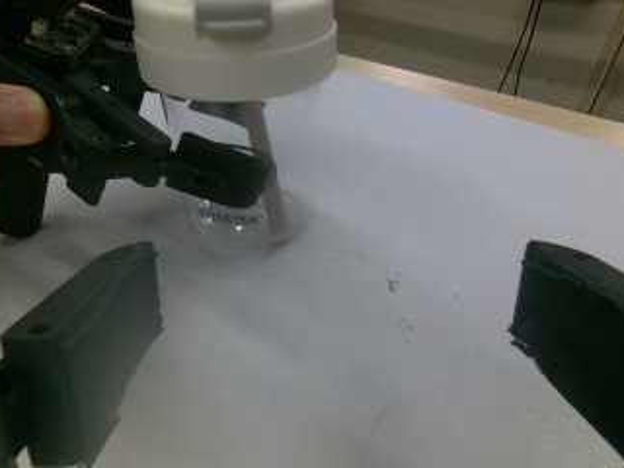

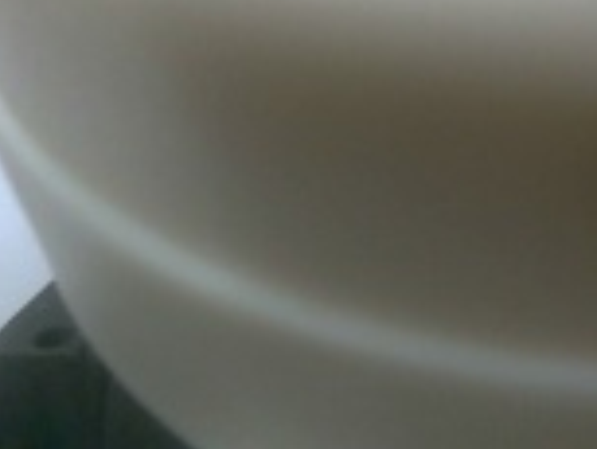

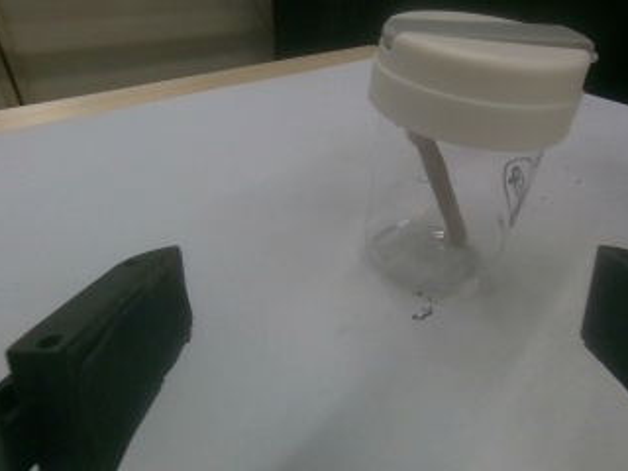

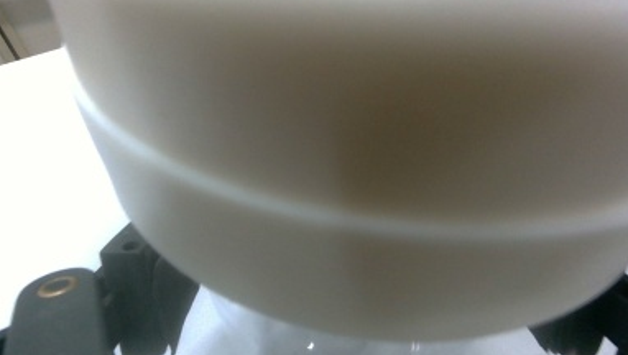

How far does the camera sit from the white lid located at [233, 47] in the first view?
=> About 14.2 cm.
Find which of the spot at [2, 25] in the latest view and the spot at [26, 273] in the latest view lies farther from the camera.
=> The spot at [2, 25] in the latest view.
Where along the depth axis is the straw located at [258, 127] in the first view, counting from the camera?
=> About 16.4 cm.
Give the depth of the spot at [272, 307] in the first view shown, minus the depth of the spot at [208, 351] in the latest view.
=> 8.6 cm.
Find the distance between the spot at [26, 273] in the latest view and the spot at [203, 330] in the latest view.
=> About 7.7 cm.
